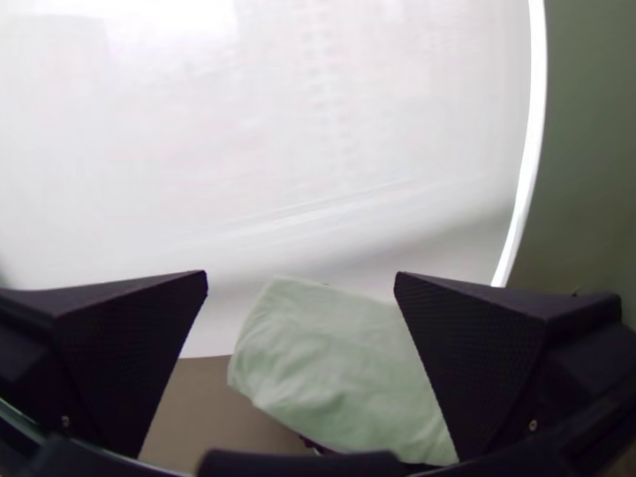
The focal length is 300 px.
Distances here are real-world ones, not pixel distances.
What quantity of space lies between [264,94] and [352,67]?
128 mm

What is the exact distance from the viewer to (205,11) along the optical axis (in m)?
0.29

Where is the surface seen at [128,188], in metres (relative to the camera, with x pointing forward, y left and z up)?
(0.422, 0.310, 0.074)

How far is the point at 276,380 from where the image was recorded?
304 millimetres

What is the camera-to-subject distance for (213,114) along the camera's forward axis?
380 mm

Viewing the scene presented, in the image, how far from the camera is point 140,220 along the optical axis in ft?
1.52

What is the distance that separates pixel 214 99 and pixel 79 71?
22.3 centimetres

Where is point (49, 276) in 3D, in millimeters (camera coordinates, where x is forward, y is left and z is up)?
(505, 631, -117)

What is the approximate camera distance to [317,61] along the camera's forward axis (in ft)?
1.17

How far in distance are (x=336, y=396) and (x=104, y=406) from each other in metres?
0.25

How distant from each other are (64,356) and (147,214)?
48.7 centimetres

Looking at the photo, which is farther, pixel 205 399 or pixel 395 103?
pixel 205 399

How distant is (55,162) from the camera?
14.14 inches

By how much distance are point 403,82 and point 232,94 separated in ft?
0.81

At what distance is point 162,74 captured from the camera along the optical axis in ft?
1.07

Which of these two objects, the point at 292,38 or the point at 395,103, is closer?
the point at 292,38

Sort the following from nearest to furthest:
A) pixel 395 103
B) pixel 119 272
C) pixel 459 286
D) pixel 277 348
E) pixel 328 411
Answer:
pixel 459 286, pixel 328 411, pixel 277 348, pixel 395 103, pixel 119 272

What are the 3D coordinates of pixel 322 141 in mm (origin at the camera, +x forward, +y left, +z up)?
(435, -8, 143)

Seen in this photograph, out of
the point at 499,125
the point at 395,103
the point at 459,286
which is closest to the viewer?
the point at 459,286

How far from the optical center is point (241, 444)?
1.390 ft

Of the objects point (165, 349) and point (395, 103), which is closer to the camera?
point (165, 349)

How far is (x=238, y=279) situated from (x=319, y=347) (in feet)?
1.02

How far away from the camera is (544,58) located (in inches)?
14.33
